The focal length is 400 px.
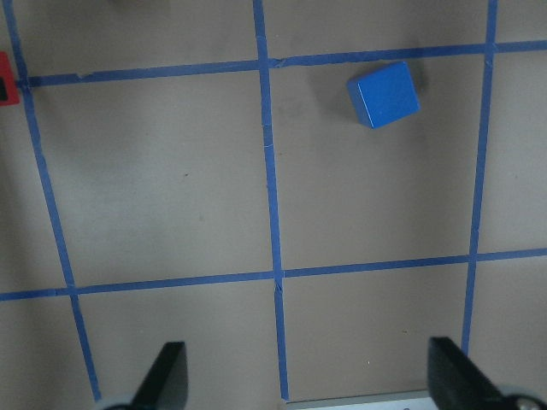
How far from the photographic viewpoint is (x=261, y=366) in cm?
51.6

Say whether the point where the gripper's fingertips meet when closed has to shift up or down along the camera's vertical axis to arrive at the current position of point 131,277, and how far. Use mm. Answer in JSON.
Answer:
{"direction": "down", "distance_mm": 28}

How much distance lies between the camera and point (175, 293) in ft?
1.578

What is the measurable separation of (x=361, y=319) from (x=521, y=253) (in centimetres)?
21.2

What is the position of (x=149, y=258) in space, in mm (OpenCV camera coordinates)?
(-148, 63, 466)

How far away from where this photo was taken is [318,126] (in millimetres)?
431

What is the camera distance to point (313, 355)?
0.515m

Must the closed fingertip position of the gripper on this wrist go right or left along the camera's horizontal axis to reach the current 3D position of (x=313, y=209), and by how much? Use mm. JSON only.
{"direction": "right", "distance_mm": 32}

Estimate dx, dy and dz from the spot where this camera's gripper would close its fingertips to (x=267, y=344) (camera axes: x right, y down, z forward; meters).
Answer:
(-0.021, 0.121, 0.347)

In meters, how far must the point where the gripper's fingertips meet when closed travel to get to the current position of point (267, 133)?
0.303

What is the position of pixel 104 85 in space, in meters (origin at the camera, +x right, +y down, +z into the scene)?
(-0.176, -0.123, 0.409)

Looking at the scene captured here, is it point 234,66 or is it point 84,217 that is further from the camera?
point 84,217

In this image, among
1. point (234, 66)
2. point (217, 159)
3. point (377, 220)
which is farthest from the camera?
point (377, 220)

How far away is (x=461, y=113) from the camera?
43.3 centimetres

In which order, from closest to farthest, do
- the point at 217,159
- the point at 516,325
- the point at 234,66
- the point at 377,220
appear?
the point at 234,66 < the point at 217,159 < the point at 377,220 < the point at 516,325

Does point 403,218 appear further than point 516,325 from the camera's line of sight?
No

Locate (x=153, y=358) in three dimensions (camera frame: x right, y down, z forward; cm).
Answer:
(-15.5, 19.6, 50.6)

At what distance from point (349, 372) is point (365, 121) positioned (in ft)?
1.084

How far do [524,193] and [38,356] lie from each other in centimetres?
62.5

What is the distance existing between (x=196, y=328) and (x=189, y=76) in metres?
0.300

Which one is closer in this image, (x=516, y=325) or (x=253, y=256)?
(x=253, y=256)

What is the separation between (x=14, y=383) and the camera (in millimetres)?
509

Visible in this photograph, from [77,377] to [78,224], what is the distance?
0.697ft

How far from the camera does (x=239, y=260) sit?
1.549 feet

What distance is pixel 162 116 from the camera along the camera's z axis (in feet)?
1.380

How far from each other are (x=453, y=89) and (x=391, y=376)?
0.370 meters

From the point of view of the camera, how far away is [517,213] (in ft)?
1.542
